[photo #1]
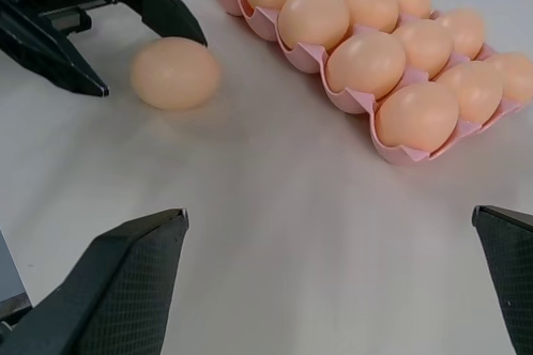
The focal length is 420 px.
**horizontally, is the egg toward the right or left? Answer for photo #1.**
left

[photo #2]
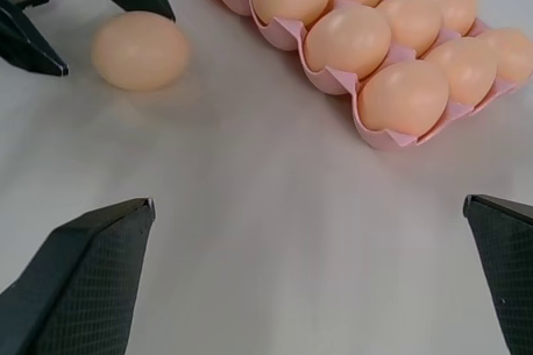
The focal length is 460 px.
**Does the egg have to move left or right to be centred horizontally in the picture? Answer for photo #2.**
right

